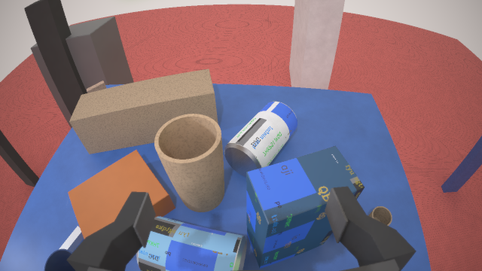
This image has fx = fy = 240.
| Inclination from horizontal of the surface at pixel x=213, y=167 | 88° |
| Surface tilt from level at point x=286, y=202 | 0° |
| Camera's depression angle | 46° |
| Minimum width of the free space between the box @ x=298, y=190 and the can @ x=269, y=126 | 6.9 centimeters |
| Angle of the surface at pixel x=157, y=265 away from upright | 45° |
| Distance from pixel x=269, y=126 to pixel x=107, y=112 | 26.1 centimeters |
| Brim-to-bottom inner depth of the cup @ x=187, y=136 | 11.5 centimeters |
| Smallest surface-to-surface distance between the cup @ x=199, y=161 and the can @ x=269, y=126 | 2.2 centimeters |
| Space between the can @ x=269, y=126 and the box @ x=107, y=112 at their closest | 5.6 centimeters |
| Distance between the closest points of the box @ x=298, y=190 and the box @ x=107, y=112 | 19.9 centimeters |
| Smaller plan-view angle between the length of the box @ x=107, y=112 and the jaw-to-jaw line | 11° |
